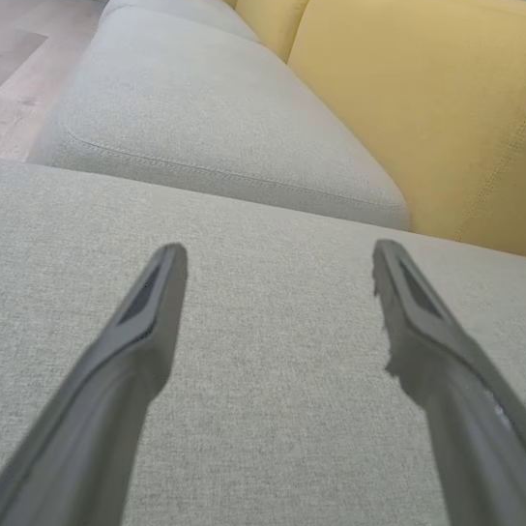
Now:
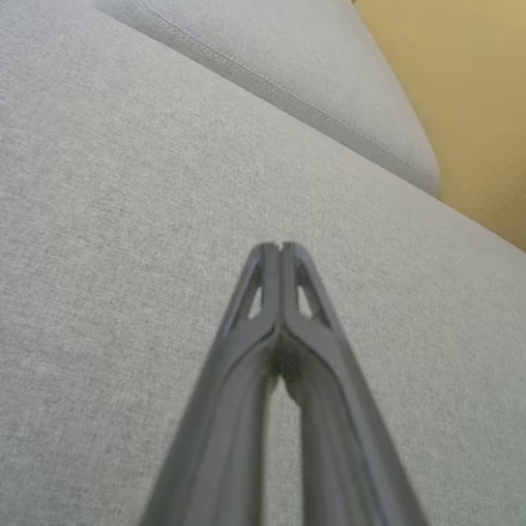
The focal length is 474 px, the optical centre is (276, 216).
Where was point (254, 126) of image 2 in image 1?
[189, 229]
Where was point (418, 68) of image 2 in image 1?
[359, 105]
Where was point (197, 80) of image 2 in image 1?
[126, 202]
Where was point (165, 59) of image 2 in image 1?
[92, 191]
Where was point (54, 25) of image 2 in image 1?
out of view
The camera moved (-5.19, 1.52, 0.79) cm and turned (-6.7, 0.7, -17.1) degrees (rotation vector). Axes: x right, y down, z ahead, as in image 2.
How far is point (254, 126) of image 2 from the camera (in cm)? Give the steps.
In image 1: (189, 229)
Lens distortion: small
Corrected for the turn = (189, 229) rotated by (6.7, -0.7, 17.1) degrees = (191, 147)
Parallax in x = 191 - 254 = -63 px
Pixels from centre = 191 - 276 = -85 px
Depth = (focal length * move right - pixels from centre * move ahead) / parallax = (474 * (-5.19) - (-85) * 0.79) / (-63) = (-2460.06 - (-67.15)) / (-63) = -2392.91 / (-63) = 38.0 cm
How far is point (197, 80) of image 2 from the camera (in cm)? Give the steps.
In image 1: (126, 202)
Lens distortion: small
Corrected for the turn = (126, 202) rotated by (6.7, -0.7, 17.1) degrees = (137, 101)
Parallax in x = 137 - 197 = -60 px
Pixels from centre = 137 - 276 = -139 px
Depth = (focal length * move right - pixels from centre * move ahead) / parallax = (474 * (-5.19) - (-139) * 0.79) / (-60) = (-2460.06 - (-109.81)) / (-60) = -2350.25 / (-60) = 39.2 cm
